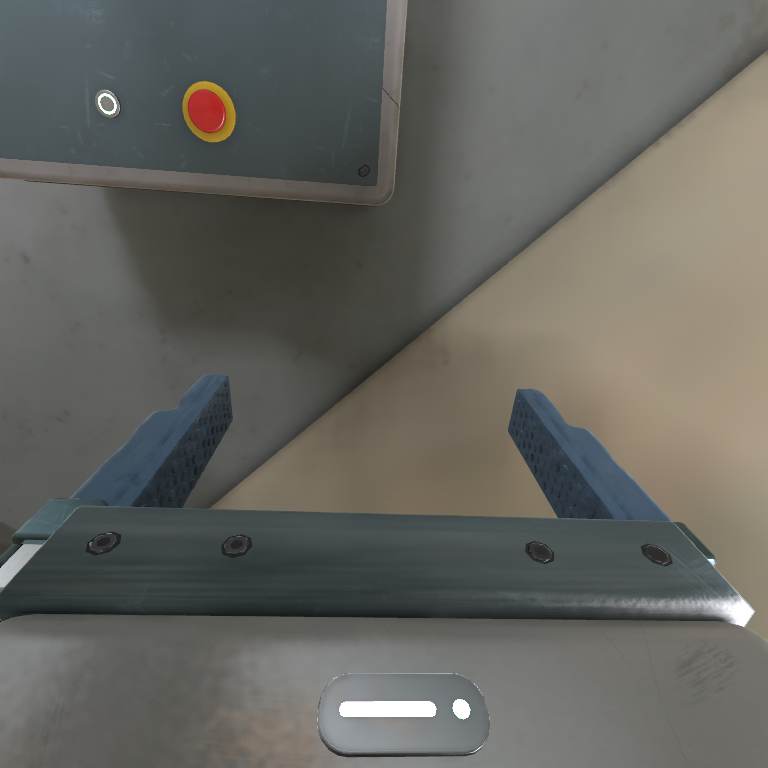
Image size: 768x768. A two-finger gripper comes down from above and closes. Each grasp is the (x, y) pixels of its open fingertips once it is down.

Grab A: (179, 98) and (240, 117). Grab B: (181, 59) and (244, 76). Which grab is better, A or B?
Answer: A

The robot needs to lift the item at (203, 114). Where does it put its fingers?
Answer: [[203, 144], [217, 79]]

